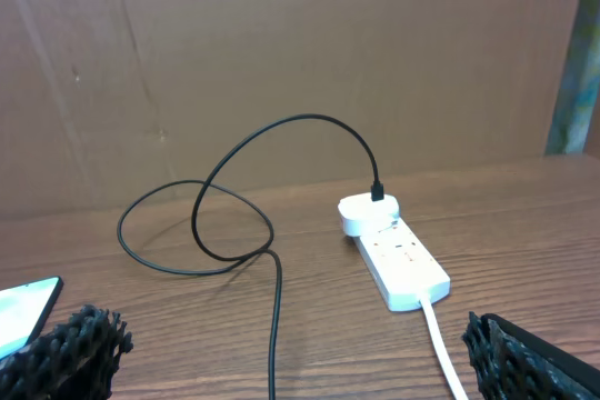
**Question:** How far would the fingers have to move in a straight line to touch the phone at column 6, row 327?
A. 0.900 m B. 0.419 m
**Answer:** B.

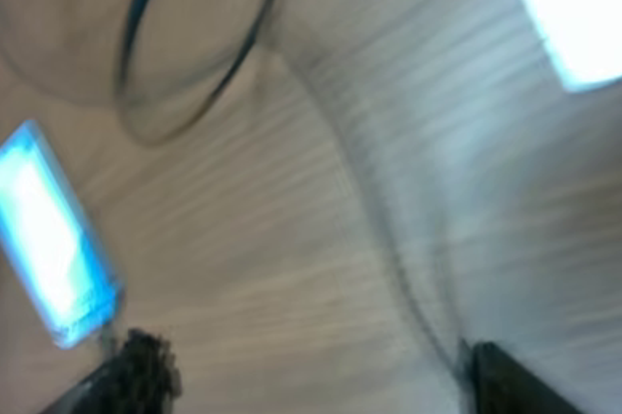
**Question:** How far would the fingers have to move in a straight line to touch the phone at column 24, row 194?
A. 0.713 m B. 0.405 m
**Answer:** B.

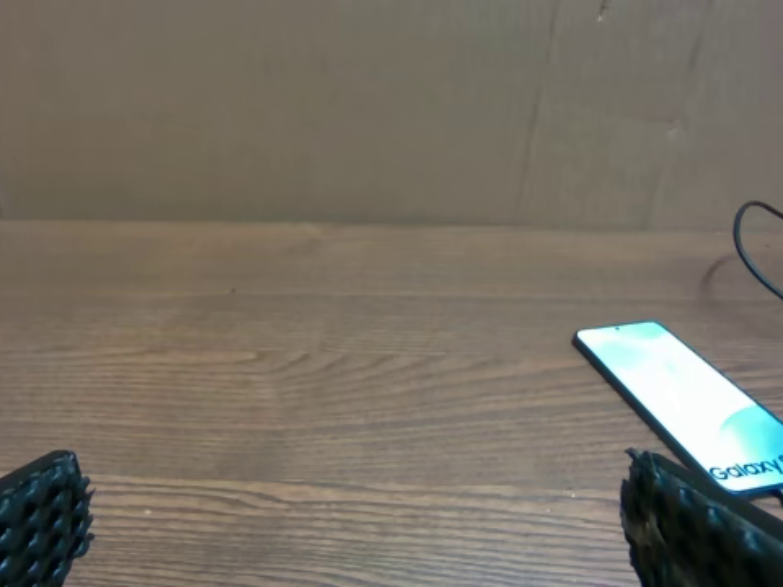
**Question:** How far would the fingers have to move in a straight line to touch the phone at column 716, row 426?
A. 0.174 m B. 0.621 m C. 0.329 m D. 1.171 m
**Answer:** C.

